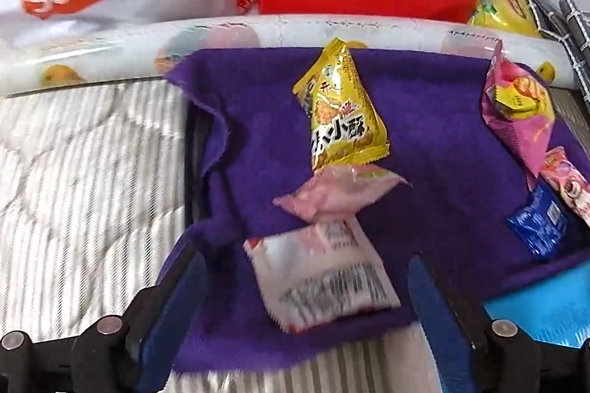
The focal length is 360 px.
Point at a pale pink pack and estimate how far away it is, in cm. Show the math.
Position in the image: (335, 189)
Edge pixels: (324, 167), (353, 215)
Size in the image = sqrt((353 - 324)**2 + (215 - 167)**2) = 56 px
Physical size ~ 3.2 cm
Depth = focal length * physical size / size in the image = 360 * 3.2 / 56 = 20.6 cm
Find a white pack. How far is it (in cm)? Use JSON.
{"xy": [323, 279], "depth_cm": 17.9}
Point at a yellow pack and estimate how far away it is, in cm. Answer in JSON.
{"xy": [341, 117], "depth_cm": 22.6}
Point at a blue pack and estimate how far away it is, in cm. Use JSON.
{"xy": [538, 227], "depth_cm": 23.2}
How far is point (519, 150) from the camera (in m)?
0.258
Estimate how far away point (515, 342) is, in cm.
6.4
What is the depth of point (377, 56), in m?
0.284
